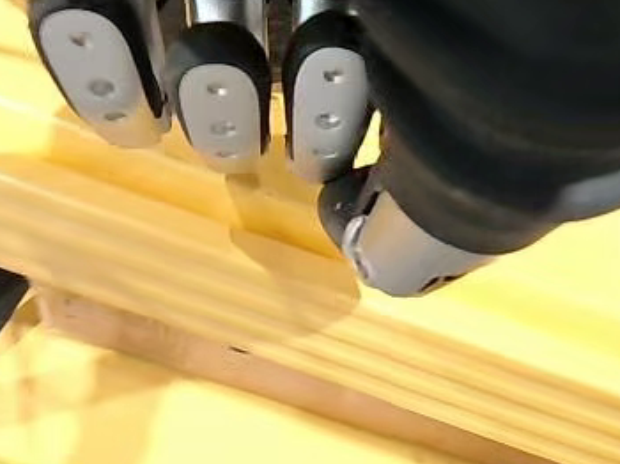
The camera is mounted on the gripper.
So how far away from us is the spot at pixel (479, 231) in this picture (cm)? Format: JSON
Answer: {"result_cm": 7.4}
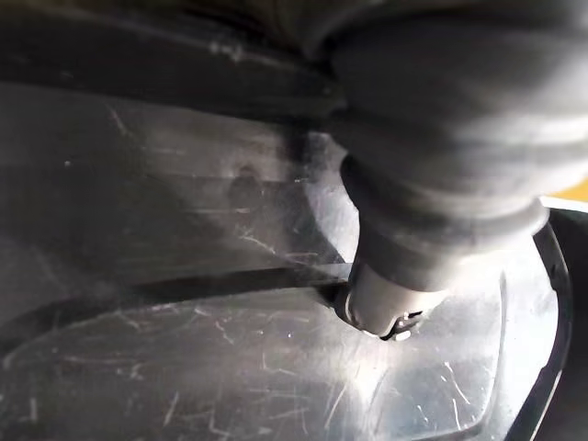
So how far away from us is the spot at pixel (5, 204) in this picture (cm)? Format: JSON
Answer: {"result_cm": 8.0}
